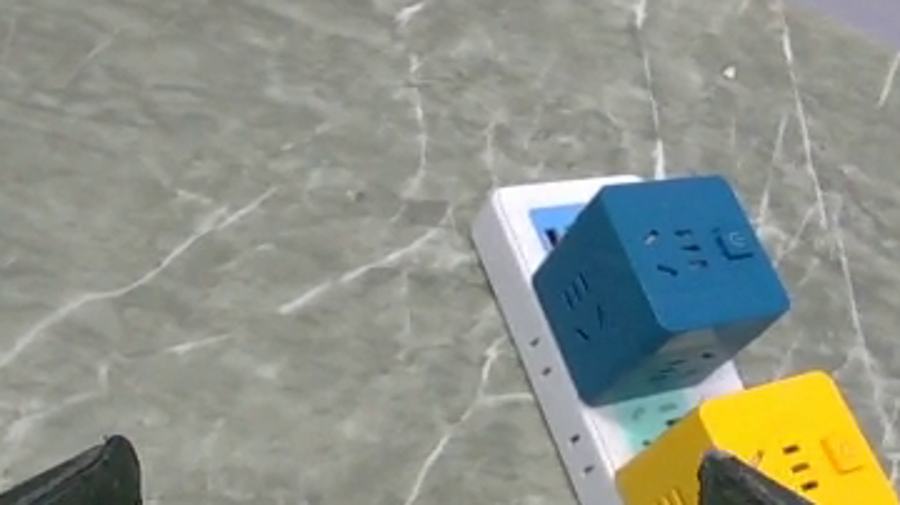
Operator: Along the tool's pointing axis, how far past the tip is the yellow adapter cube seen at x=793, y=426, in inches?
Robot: 4.1 inches
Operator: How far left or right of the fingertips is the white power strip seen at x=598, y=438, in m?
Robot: 0.058 metres to the right
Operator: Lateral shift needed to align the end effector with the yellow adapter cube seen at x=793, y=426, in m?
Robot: 0.114 metres to the right
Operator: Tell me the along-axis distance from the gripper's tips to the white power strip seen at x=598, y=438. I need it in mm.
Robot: 126 millimetres
